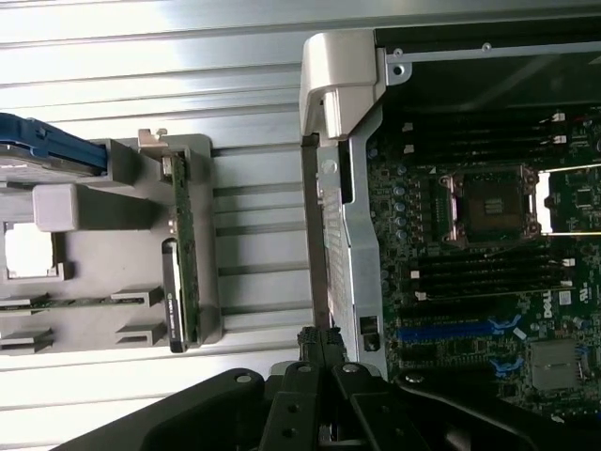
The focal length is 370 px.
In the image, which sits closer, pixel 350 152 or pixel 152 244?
pixel 350 152

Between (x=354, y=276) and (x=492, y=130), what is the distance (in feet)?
0.804

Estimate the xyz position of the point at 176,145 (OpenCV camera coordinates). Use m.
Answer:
(-0.121, -0.083, 0.362)

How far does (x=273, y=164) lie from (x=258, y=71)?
94 millimetres

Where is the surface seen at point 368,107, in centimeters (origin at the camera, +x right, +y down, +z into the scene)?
(3.8, -6.8, 20.4)

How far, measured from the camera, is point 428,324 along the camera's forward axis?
35.5 centimetres

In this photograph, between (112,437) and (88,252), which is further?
(88,252)

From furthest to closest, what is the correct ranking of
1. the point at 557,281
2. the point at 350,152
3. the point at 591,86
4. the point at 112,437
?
the point at 557,281, the point at 591,86, the point at 350,152, the point at 112,437

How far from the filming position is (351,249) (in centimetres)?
20.4

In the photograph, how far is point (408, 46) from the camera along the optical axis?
0.663 ft

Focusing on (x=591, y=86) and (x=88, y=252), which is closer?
(x=591, y=86)

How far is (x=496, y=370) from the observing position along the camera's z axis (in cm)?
35.5

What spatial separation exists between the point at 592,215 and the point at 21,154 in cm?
48.2

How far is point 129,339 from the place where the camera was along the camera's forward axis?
343 millimetres

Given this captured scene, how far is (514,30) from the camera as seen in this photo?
0.203m

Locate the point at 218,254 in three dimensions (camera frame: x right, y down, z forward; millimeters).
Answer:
(-81, 24, 371)

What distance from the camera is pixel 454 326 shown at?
35.5cm

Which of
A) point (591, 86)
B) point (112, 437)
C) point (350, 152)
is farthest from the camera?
point (591, 86)

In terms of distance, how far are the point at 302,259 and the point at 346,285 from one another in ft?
0.487

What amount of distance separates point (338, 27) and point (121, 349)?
391 millimetres

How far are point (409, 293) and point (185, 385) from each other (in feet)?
0.795

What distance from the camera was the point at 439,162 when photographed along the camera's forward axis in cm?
35.2

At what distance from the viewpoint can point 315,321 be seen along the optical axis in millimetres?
358
